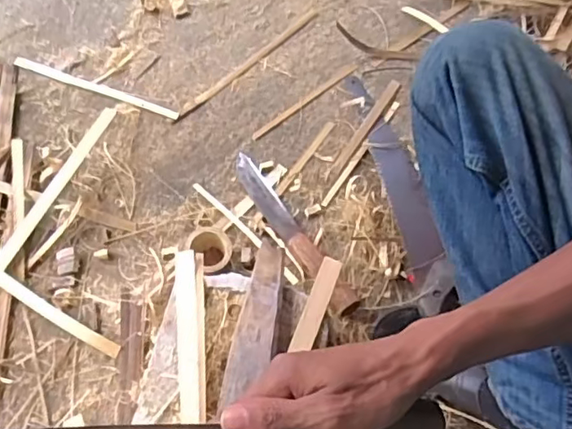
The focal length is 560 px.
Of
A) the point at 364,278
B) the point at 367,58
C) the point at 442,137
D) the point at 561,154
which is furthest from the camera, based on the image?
the point at 367,58

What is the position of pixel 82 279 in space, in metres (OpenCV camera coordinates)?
(-0.290, 0.093, 0.789)

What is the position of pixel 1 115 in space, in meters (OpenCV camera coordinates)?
(-0.472, -0.165, 0.917)

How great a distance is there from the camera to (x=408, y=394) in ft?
1.118

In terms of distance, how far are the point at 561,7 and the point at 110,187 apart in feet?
2.538

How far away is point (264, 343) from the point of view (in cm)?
61.1

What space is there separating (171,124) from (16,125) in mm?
260

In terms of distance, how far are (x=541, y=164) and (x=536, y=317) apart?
172mm

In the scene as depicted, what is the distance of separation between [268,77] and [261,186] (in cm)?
21.7

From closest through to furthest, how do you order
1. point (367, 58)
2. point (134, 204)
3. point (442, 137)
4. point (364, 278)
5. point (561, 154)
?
point (561, 154)
point (442, 137)
point (364, 278)
point (134, 204)
point (367, 58)

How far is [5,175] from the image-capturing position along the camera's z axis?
829 mm

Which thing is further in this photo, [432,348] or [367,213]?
[367,213]

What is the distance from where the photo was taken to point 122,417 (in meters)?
0.660

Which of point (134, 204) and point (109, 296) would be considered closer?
point (109, 296)

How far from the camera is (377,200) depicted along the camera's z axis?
2.709 feet

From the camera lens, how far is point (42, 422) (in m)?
0.694

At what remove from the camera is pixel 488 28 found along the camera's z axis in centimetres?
48.8

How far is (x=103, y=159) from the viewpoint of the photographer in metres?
0.892

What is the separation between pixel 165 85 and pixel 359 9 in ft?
1.234

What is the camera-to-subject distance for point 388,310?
73.0cm

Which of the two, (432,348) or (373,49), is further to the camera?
(373,49)

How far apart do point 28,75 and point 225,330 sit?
2.086 ft

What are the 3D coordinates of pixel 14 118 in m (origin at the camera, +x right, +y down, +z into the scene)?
(-0.453, -0.160, 0.923)
